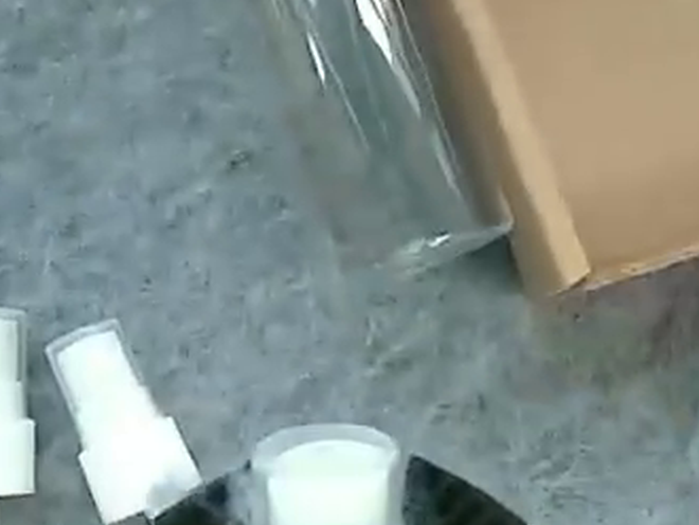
estimated depth of the surface at (11,314): 22 cm
line length the surface at (361,344) to the surface at (11,314): 8 cm
direct distance the surface at (259,432)–the surface at (638,479): 9 cm
viewer distance to the surface at (327,346): 22 cm
sensor-to-surface at (276,259) distance: 22 cm
distance camera to the surface at (505,354): 21 cm
the surface at (259,432) camera depth: 21 cm
sensor-to-surface at (638,479) distance: 21 cm
